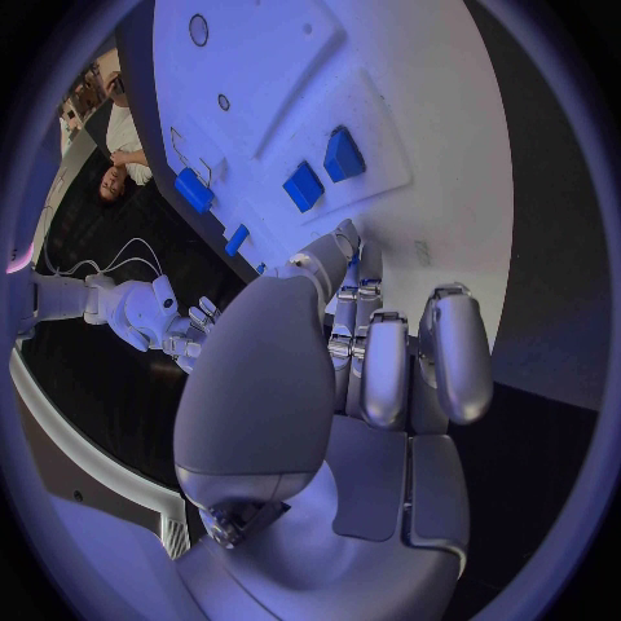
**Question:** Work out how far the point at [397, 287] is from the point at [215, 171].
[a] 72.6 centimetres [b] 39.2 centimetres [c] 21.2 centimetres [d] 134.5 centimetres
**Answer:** [c] 21.2 centimetres

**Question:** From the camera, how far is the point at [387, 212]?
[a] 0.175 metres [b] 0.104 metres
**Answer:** [b] 0.104 metres

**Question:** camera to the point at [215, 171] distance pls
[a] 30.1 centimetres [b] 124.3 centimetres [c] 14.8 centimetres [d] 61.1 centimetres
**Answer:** [c] 14.8 centimetres

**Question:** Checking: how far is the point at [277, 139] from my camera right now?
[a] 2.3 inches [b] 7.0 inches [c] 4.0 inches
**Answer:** [c] 4.0 inches

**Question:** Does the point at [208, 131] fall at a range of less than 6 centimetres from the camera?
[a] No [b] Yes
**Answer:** [a] No

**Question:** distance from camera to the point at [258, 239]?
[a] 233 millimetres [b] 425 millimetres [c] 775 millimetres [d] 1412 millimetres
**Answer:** [a] 233 millimetres

